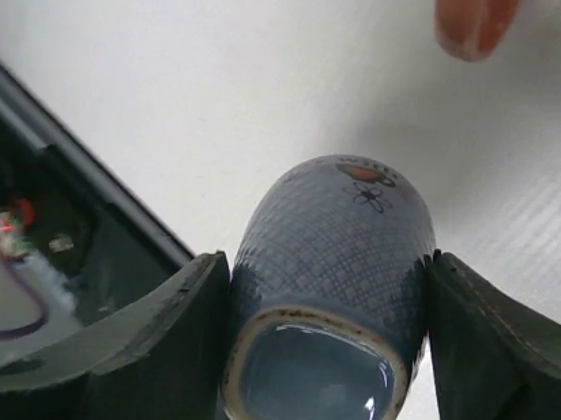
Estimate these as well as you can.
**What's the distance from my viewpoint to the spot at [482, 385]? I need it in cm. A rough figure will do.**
It's about 9 cm away.

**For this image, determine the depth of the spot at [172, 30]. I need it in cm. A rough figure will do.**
27 cm or so.

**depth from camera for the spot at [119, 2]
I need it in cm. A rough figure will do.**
About 29 cm from the camera.

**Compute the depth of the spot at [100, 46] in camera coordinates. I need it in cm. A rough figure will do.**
About 31 cm.

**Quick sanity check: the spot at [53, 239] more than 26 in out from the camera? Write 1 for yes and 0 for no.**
0

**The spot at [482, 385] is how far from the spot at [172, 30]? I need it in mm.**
About 238 mm apart.

